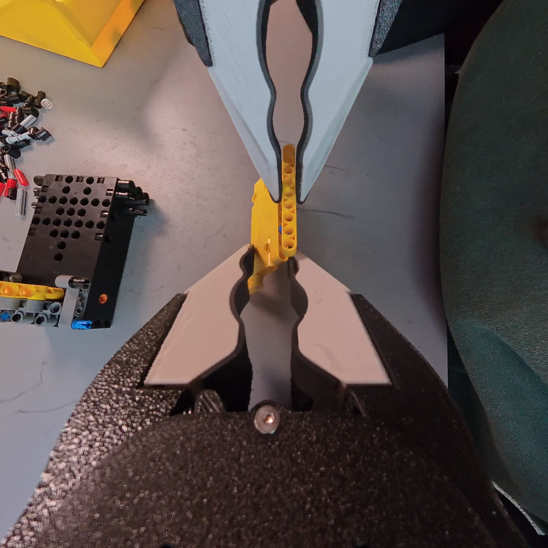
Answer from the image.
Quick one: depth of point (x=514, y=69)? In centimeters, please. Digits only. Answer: 12.6
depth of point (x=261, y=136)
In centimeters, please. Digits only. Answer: 10.6
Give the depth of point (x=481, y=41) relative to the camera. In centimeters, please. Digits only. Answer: 15.0
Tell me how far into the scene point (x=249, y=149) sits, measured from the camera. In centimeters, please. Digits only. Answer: 11.5
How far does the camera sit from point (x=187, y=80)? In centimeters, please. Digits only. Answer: 20.0
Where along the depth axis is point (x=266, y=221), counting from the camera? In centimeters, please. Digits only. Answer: 14.3
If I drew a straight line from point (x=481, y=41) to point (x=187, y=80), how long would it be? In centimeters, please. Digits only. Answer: 21.7
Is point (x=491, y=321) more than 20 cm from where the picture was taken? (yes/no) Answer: No
